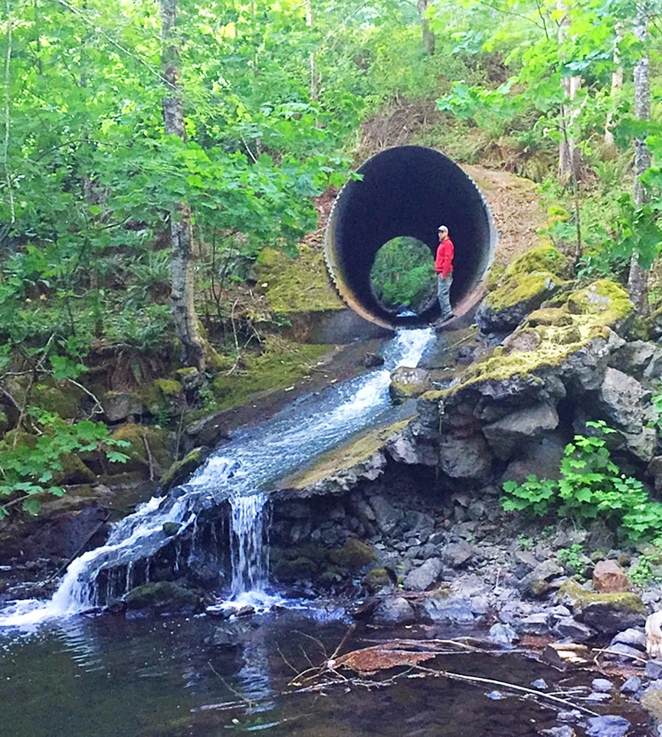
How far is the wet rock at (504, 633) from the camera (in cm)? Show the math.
Edge pixels: (489, 629), (518, 639)
True size ≈ 23.3 cm
Size in the image = √((518 − 489)² + (639 − 629)²) = 31 px
Focal length ≈ 700 px
Depth = focal length × true size / size in the image = 700 × 23.3 / 31 = 526.1 cm
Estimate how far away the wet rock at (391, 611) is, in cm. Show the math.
Edge pixels: (372, 613), (414, 612)
True size ≈ 35.2 cm
Size in the image = √((414 − 372)² + (613 − 612)²) = 42 px
Depth = focal length × true size / size in the image = 700 × 35.2 / 42 = 586.7 cm
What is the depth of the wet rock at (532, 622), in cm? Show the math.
Edge pixels: (515, 624), (549, 624)
True size ≈ 26.2 cm
Size in the image = 549 − 515 = 34 px
Depth = focal length × true size / size in the image = 700 × 26.2 / 34 = 539.4 cm
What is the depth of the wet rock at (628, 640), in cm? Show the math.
Edge pixels: (611, 640), (645, 647)
True size ≈ 25.1 cm
Size in the image = √((645 − 611)² + (647 − 640)²) = 35 px
Depth = focal length × true size / size in the image = 700 × 25.1 / 35 = 502.0 cm
